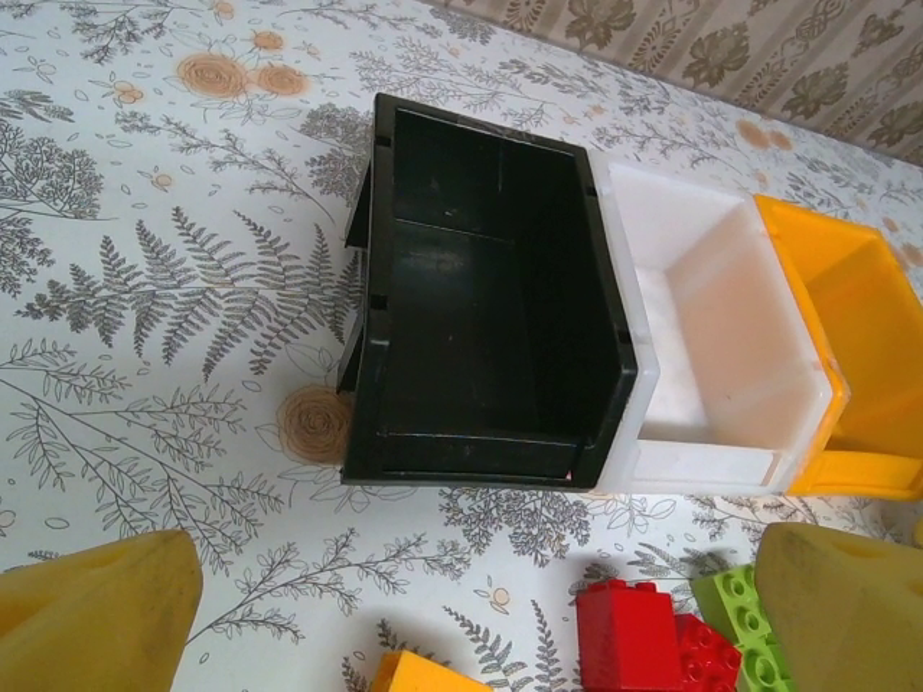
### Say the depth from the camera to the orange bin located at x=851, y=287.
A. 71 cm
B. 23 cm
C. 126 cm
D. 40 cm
D. 40 cm

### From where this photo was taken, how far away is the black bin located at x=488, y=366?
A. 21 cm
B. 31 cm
B. 31 cm

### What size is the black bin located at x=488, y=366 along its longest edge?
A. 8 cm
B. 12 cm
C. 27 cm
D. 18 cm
D. 18 cm

